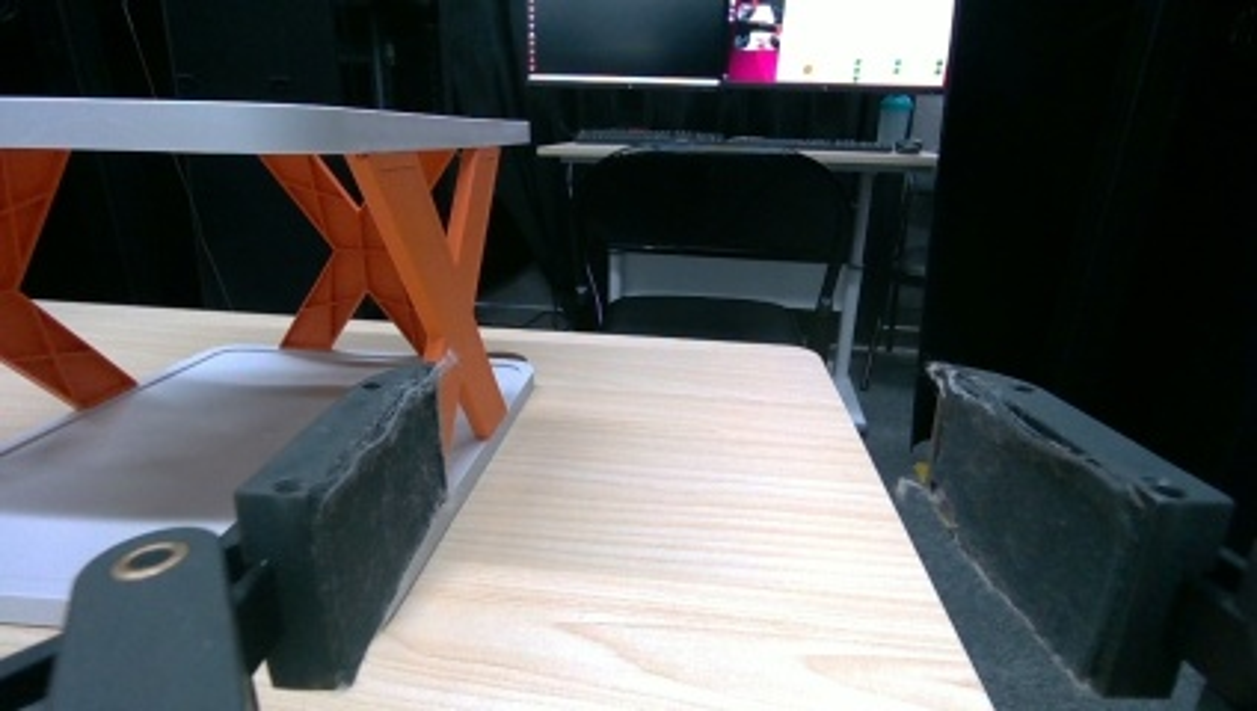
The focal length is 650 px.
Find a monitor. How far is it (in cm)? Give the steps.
Position in the image: (603, 42)
Opposite edges: (529, 44), (727, 44)
Apparent span = 727 - 529 = 198 px
Actual span: about 59.0 cm
Depth = focal length * actual span / apparent span = 650 * 59.0 / 198 = 193.7 cm
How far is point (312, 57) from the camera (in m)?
1.515
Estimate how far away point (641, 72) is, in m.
1.918
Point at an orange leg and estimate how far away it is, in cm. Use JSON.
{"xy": [45, 351], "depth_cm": 33.8}
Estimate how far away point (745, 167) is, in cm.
93.2
